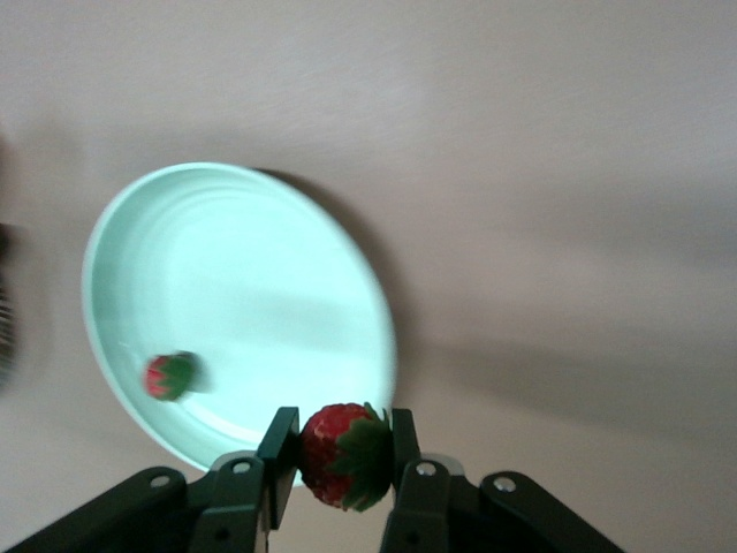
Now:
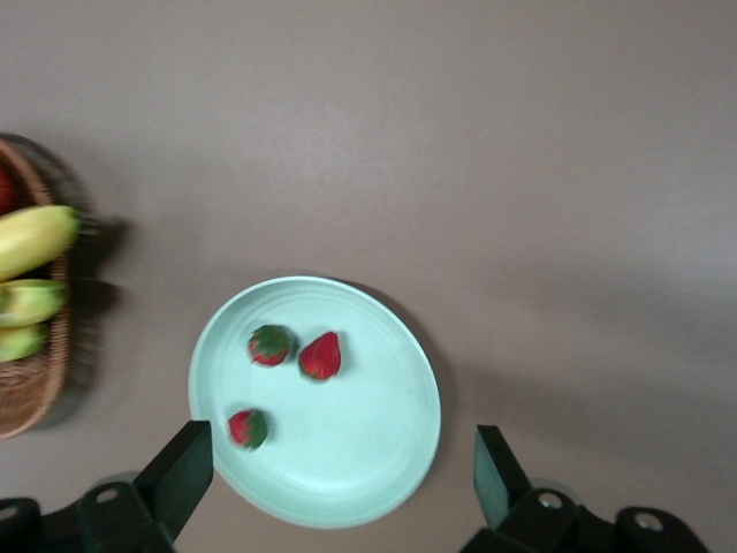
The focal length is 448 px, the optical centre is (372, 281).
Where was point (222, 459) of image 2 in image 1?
[145, 415]
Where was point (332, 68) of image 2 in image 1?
out of view
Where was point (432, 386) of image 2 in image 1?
[367, 292]
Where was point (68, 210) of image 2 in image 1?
out of view
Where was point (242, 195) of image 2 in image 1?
[106, 78]
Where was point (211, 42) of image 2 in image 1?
out of view
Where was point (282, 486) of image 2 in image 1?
[223, 441]
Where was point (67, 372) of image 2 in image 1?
out of view
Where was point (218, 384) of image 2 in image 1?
[129, 326]
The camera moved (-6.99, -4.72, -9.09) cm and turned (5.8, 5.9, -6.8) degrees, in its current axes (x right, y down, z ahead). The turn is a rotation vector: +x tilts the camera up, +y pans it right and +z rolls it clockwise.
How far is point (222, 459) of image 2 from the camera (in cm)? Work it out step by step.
Same point in image 1: (145, 415)
Lens distortion: small
With the camera's turn undone = (145, 415) rotated by (-5.8, -5.9, 6.8) degrees = (55, 442)
Parallax in x = 55 - 222 = -167 px
Pixels from centre = 55 - 372 = -317 px
Depth = (focal length × move right - pixels from centre × move ahead) / parallax = (448 × (-6.99) - (-317) × (-9.09)) / (-167) = (-3131.52 - 2881.53) / (-167) = -6013.05 / (-167) = 36.0 cm
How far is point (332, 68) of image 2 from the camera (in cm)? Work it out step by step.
Same point in image 1: out of view, so can't triangulate
Depth by eye ≈ 32.0 cm
